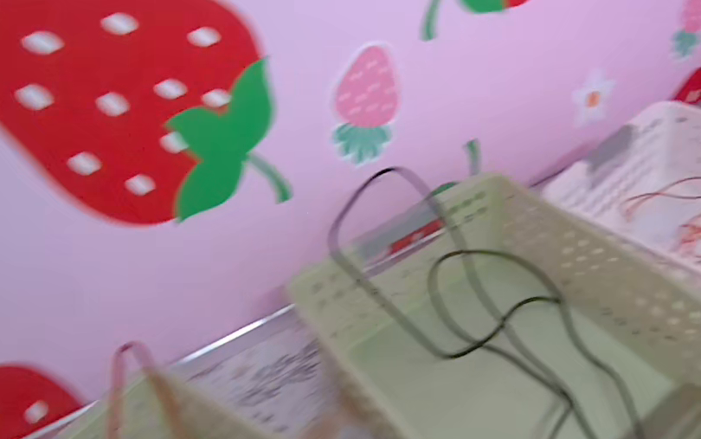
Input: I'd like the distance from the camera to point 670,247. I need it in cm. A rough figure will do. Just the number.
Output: 50
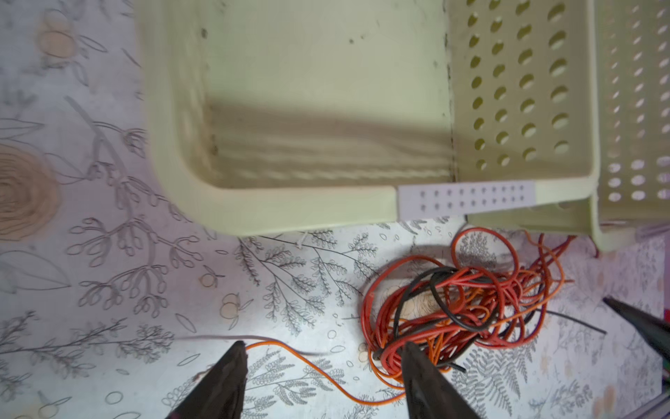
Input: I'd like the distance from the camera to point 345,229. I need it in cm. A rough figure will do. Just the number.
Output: 17
